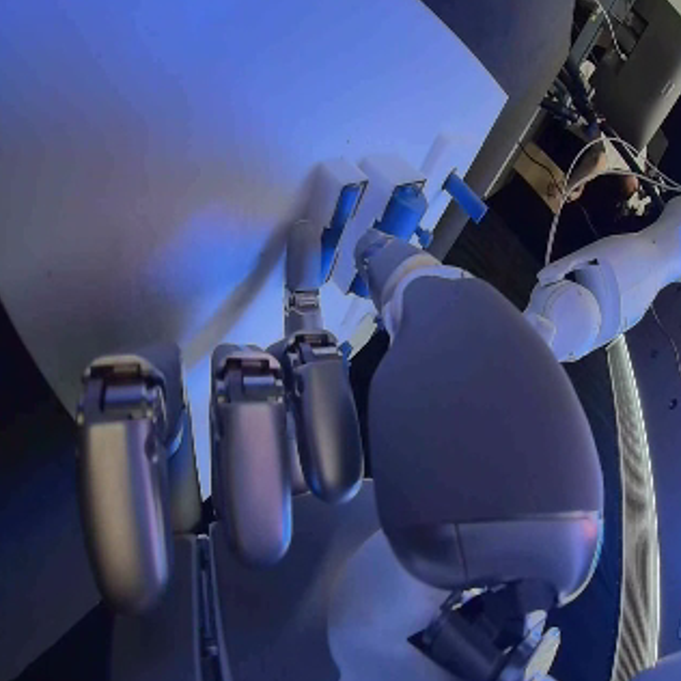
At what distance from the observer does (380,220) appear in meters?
0.140

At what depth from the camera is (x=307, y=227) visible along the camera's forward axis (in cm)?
11.8

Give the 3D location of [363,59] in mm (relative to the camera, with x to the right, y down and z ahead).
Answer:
(7, -81, 85)

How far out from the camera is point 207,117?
0.201 feet

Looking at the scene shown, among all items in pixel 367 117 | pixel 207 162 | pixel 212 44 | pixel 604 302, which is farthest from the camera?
pixel 604 302

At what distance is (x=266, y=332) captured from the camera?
169mm

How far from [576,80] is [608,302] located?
53.1 cm

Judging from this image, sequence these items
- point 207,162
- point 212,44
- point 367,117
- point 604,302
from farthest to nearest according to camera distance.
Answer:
point 604,302
point 367,117
point 207,162
point 212,44

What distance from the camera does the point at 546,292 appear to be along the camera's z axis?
0.303 metres

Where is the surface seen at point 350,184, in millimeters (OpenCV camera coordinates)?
(4, -50, 110)

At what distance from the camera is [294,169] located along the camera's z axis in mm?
99

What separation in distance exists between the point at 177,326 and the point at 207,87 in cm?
7.2

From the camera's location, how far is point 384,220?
0.140m

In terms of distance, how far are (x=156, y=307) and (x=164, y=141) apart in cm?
4.7

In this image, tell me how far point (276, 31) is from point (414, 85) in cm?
8.7

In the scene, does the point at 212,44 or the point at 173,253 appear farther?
the point at 173,253

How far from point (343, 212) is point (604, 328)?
0.386 metres

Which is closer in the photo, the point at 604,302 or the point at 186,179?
the point at 186,179

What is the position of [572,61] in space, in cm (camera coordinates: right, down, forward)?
(53.6, -51.4, 40.9)

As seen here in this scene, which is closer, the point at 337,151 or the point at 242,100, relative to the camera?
the point at 242,100

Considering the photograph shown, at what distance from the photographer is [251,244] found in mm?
109

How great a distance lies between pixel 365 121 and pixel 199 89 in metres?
0.077

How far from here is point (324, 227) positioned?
121mm
